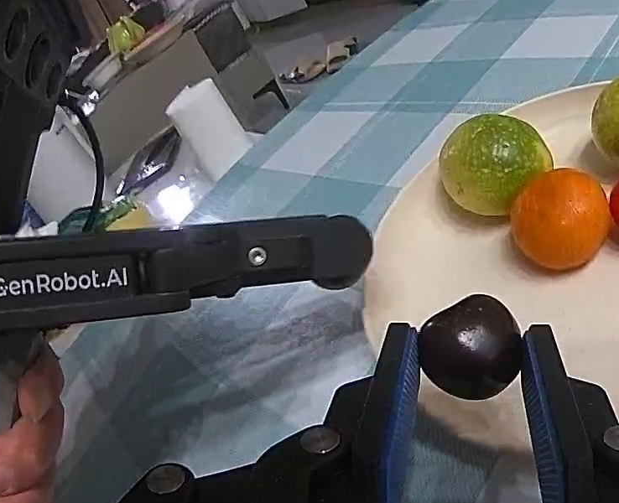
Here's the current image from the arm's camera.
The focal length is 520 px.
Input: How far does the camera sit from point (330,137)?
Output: About 40.3 centimeters.
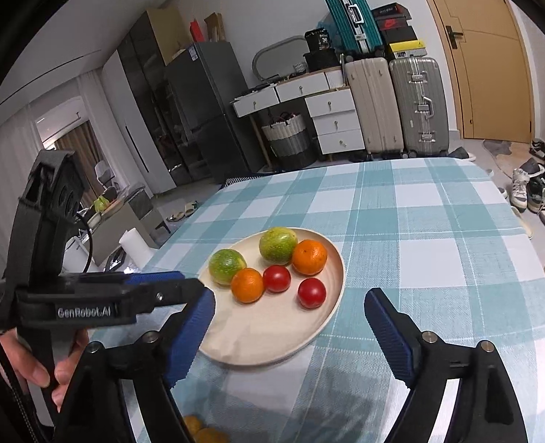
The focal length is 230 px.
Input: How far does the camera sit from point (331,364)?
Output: About 16.2 centimeters.
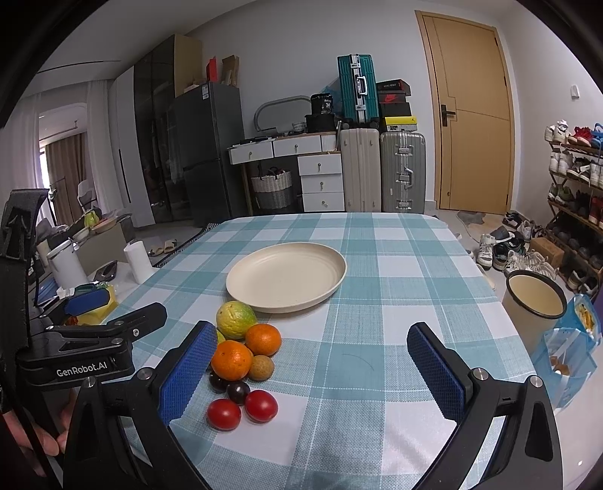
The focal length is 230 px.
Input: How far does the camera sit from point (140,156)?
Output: About 204.0 centimeters.
